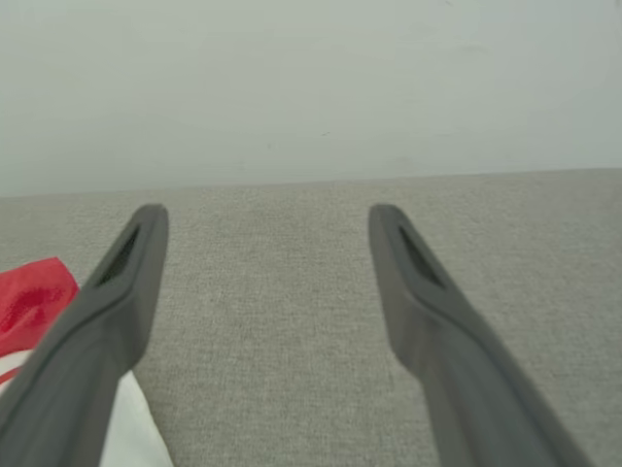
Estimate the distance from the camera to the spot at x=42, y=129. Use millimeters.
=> 602
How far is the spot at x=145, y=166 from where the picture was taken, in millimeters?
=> 626
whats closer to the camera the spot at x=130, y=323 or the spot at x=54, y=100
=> spot at x=130, y=323
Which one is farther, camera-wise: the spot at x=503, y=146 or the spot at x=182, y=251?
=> spot at x=503, y=146
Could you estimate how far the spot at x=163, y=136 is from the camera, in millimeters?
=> 605
